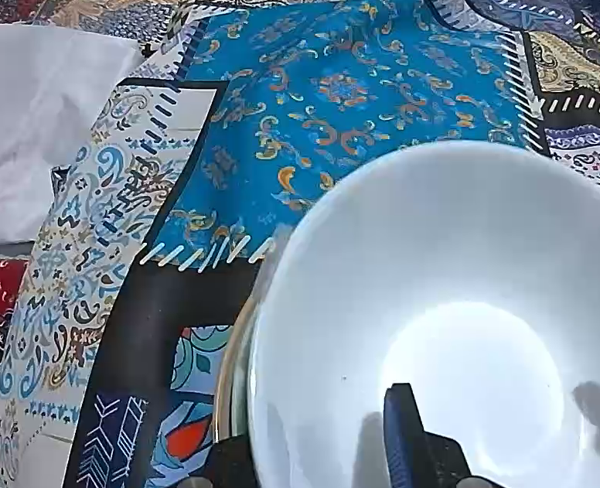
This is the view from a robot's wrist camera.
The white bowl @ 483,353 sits 0.143 m from the camera.
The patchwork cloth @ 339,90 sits 0.271 m from the camera.
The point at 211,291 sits 0.197 m from the camera.
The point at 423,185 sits 0.134 m from the camera.
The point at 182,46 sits 0.317 m from the camera.
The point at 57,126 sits 0.421 m from the camera.
